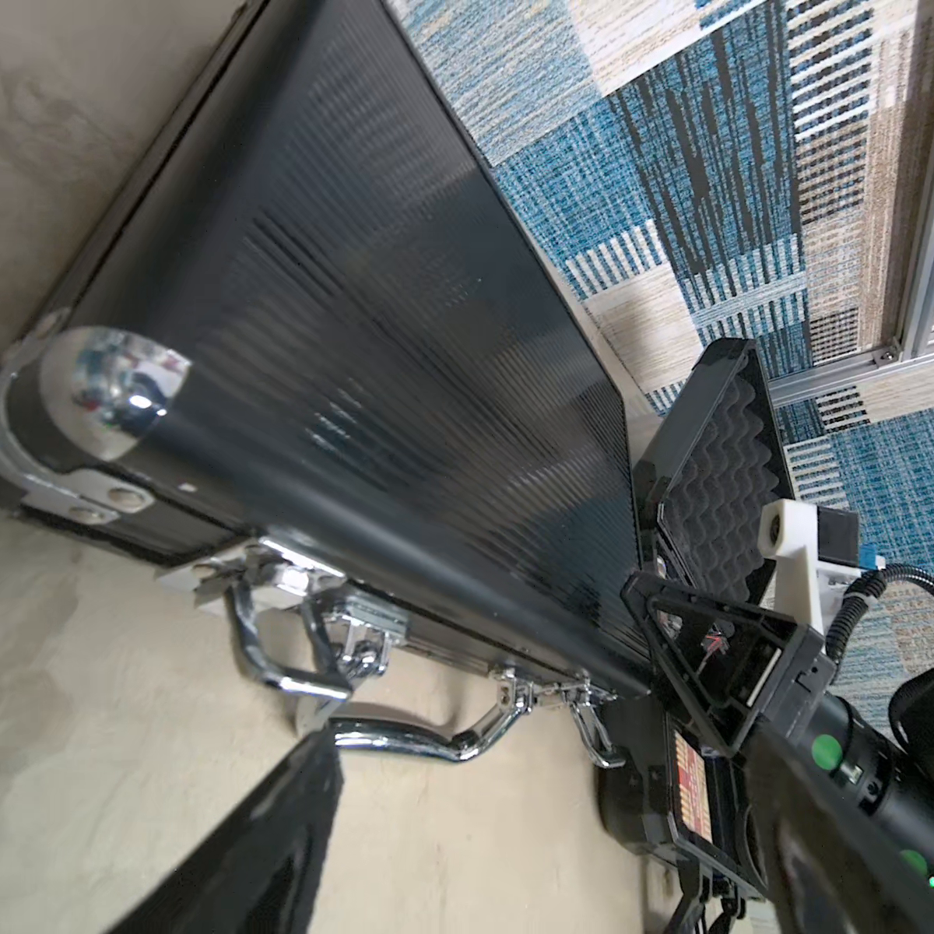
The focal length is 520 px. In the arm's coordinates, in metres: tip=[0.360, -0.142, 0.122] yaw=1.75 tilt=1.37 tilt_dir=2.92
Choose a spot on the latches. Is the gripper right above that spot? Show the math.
Latches: pixel (277, 574)
Where the gripper would land: (188, 787)
Offset right in the picture ≈ -0.025 m, after correcting for the viewing angle (in raw pixels, the point is right of the landing spot)
Offset up in the picture ≈ 0.034 m
Picture right, in the arm's axes = (cos(yaw), sin(yaw)) = (cos(1.75), sin(1.75)) = (-0.178, 0.984)
Picture up, in the arm's axes = (-sin(yaw), cos(yaw)) = (-0.984, -0.178)
Move = offset right × picture right + offset up × picture up = -0.025 × (-0.178, 0.984) + 0.034 × (-0.984, -0.178) = (-0.029, -0.031) m
New position = tip + move = (0.360, -0.142) + (-0.029, -0.031) = (0.331, -0.173) m
Distance to move = √((-0.029)² + (-0.031)²) = 0.042 m
Lined up (within 0.02 m)? 0.042 ≥ 0.02, so no
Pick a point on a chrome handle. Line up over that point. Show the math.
Chrome handle: pixel (388, 741)
Where the gripper would land: (188, 787)
Offset right in the picture ≈ 0.064 m
Offset up in the picture ≈ 0.020 m
Picture right, in the arm's axes = (cos(yaw), sin(yaw)) = (cos(1.75), sin(1.75)) = (-0.178, 0.984)
Picture up, in the arm's axes = (-sin(yaw), cos(yaw)) = (-0.984, -0.178)
Move = offset right × picture right + offset up × picture up = 0.064 × (-0.178, 0.984) + 0.020 × (-0.984, -0.178) = (-0.031, 0.059) m
New position = tip + move = (0.360, -0.142) + (-0.031, 0.059) = (0.329, -0.083) m
Distance to move = √((-0.031)² + 0.059²) = 0.067 m
Lined up already (within 0.02 m)? 0.067 ≥ 0.02, so no
